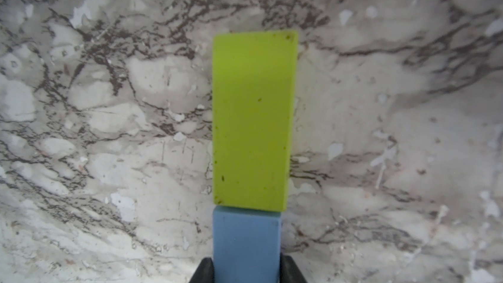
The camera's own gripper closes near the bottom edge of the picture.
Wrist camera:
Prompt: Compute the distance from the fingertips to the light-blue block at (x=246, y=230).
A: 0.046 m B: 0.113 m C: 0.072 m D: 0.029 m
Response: D: 0.029 m

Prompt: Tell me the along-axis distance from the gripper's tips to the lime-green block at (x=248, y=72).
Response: 0.014 m

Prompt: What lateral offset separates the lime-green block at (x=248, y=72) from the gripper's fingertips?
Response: right by 0.002 m

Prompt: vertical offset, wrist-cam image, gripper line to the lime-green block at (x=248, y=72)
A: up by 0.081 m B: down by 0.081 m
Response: A: up by 0.081 m

